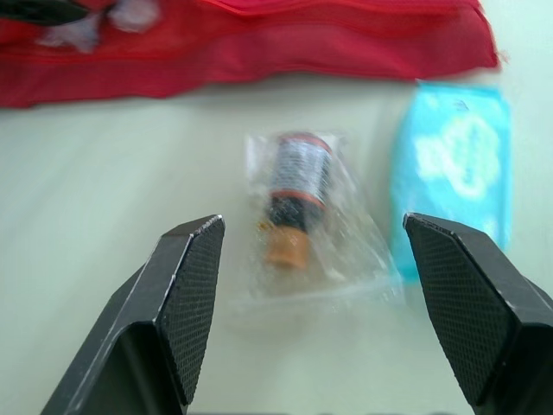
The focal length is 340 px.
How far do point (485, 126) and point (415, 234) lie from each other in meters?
0.111

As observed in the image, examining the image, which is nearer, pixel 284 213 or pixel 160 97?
pixel 284 213

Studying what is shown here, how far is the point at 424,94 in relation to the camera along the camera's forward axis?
0.593ft

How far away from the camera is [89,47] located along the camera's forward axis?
0.812 ft

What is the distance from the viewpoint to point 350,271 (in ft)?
0.524

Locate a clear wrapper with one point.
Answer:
[294, 194]

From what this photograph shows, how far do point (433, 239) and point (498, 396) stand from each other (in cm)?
3.4

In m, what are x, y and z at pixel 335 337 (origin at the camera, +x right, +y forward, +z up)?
(0.025, 0.147, -0.057)

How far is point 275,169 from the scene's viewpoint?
0.593ft

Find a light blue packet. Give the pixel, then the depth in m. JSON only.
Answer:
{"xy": [454, 164], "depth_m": 0.158}

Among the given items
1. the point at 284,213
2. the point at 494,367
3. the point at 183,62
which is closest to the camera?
the point at 494,367

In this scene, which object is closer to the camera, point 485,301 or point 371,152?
point 485,301

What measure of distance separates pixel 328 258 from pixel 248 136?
0.296ft

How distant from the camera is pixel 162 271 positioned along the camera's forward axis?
0.065 meters

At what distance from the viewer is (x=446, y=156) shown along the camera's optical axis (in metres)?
0.159

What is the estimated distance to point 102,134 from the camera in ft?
0.746

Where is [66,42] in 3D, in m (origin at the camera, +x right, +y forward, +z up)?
(-0.156, 0.246, 0.121)

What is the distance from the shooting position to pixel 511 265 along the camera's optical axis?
0.065m

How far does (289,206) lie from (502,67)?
15.8 cm
